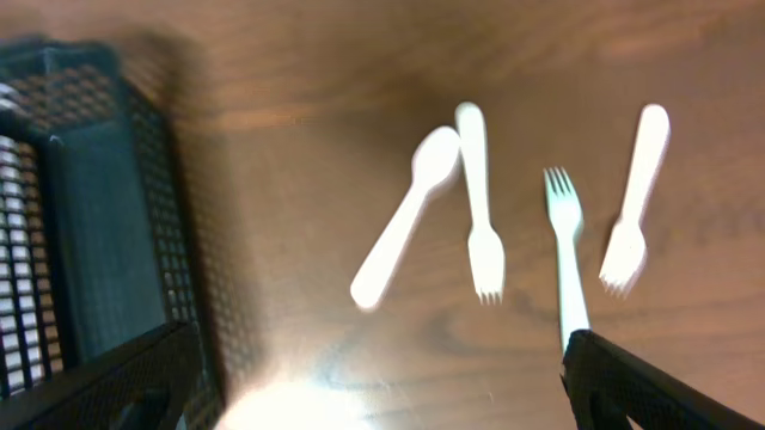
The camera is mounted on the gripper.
Along the tool axis, the fork at (484, 243) sits beyond the tool tip by 21.1 centimeters.
The along-axis distance from the fingertips to the white spoon at (436, 154) works out to 25.0 centimeters.
To bring the tool in line with the fork at (484, 243), nudge it right.
In the photo, the white spoon at (436, 154) is found to the right of the gripper.
